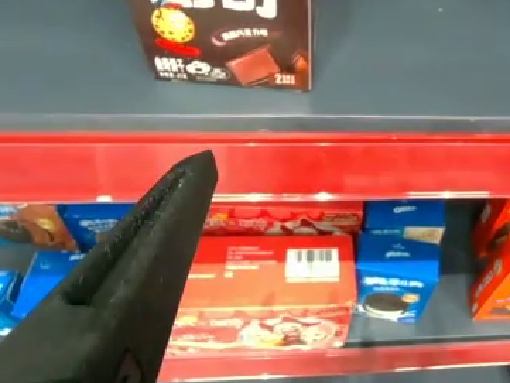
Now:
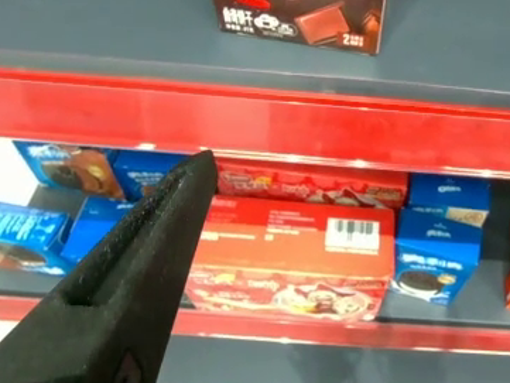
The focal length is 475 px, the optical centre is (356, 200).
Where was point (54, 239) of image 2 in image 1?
[2, 299]
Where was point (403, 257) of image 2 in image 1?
[365, 281]
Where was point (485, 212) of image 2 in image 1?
[441, 229]
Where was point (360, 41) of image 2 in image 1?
[292, 80]
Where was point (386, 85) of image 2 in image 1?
[320, 119]
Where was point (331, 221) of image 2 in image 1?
[290, 252]
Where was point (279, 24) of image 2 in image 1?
[211, 69]
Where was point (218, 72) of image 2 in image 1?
[154, 120]
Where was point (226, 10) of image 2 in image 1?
[158, 59]
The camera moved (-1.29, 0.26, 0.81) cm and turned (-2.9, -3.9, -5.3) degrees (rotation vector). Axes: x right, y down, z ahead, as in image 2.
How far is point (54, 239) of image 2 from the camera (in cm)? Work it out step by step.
Same point in image 1: (2, 299)
Lens distortion: small
Without the rotation = (2, 299) rotated by (2.9, 3.9, 5.3) degrees = (46, 240)
Disparity in x = 46 - 54 = -8 px, too small to triangulate
Estimated depth ≈ 56.9 cm
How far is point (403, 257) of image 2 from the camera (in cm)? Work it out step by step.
Same point in image 1: (365, 281)
Lens distortion: small
Without the rotation = (365, 281) rotated by (2.9, 3.9, 5.3) degrees = (391, 259)
Disparity in x = 391 - 403 = -12 px
Pixels from centre = 391 - 356 = 35 px
Depth = (focal length * move right - pixels from centre * move ahead) / disparity = (475 * (-1.29) - 35 * 0.81) / (-12) = (-612.75 - 28.35) / (-12) = -641.1 / (-12) = 53.4 cm
